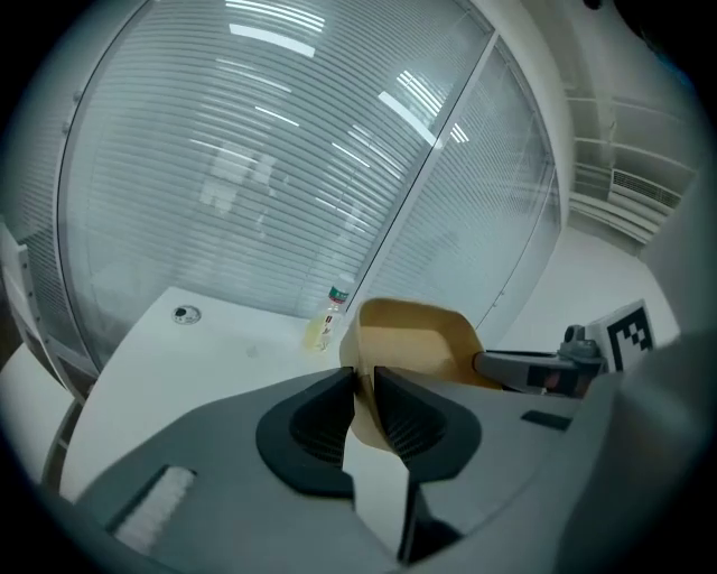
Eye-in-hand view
How much distance separates the camera from pixel (257, 287)? -> 41.5 centimetres.
Let me know whether pixel (478, 371) is farther from the camera than 30 centimetres. Write 1 for yes and 0 for no. -> 0
How far is pixel (332, 238) from me, looking through this camera? -> 44.1 centimetres.
